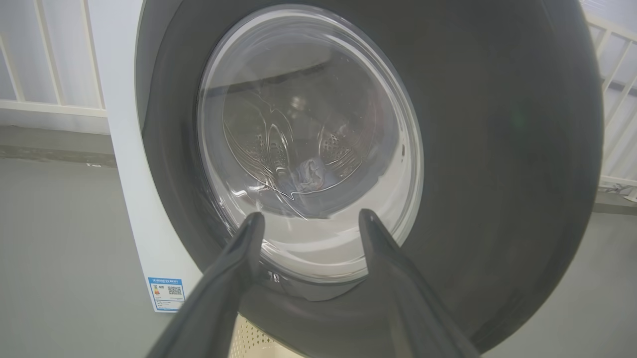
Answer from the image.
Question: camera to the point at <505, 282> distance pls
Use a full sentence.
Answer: The point at <505, 282> has a depth from the camera of 0.158 meters.

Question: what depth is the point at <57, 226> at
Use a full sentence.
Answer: The point at <57, 226> appears at a camera distance of 0.702 meters.

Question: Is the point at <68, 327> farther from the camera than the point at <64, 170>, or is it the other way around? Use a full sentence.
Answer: Given the point at <68, 327> and the point at <64, 170>, the farther one from the lens is the point at <64, 170>.

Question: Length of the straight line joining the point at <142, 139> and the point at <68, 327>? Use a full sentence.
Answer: The Euclidean distance from the point at <142, 139> to the point at <68, 327> measures 0.473 meters.

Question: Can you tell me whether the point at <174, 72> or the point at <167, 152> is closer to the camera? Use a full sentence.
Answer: Of the point at <174, 72> and the point at <167, 152>, the lower depth value goes to the point at <174, 72>.

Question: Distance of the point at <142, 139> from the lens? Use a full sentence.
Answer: In camera coordinates, the point at <142, 139> has a depth of 0.329 meters.

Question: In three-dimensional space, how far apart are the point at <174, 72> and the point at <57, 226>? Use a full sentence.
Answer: Between the point at <174, 72> and the point at <57, 226>, the distance is 0.804 meters.

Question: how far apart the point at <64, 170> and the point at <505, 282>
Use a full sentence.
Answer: The point at <64, 170> and the point at <505, 282> sit about 1.448 meters from each other.

